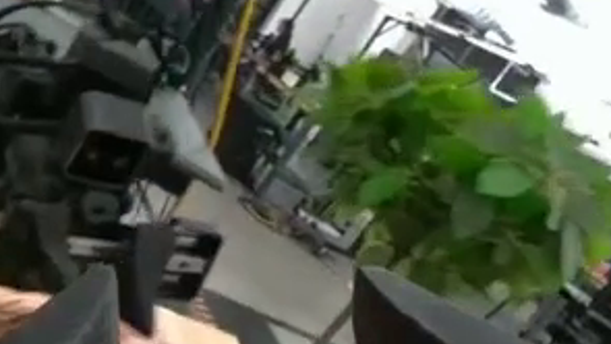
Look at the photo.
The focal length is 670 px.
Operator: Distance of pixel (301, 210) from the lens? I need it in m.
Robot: 5.660
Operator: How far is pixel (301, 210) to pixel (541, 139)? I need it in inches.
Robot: 204.8
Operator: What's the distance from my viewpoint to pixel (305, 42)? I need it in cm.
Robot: 529.2
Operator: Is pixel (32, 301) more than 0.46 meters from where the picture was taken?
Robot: No
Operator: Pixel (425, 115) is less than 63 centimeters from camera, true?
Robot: Yes
